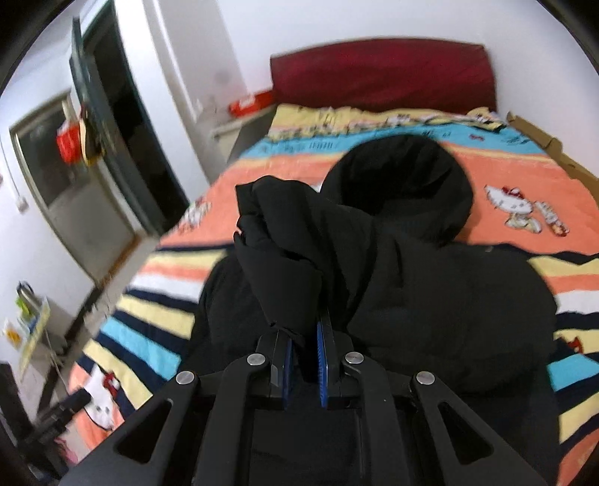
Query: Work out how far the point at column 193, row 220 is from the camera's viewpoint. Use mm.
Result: Roughly 700 mm from the viewpoint.
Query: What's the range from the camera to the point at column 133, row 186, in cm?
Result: That's 128.8 cm.
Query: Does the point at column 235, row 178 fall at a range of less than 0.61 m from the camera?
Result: No.
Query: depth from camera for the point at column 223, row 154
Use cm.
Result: Approximately 131.4 cm.
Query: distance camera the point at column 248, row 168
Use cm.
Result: Roughly 91.3 cm.
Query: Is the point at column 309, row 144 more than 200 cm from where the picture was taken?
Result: No.
